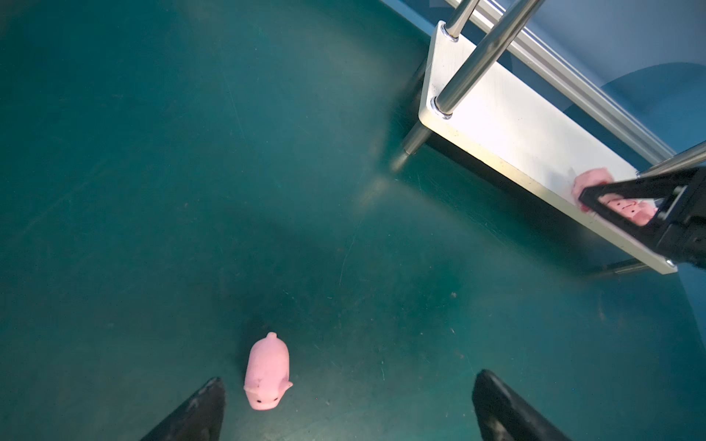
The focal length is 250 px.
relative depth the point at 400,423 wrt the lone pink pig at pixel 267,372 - 4.8 cm
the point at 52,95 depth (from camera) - 19.8 cm
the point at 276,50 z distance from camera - 30.2 cm
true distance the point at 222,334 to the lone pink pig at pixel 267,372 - 4.8 cm
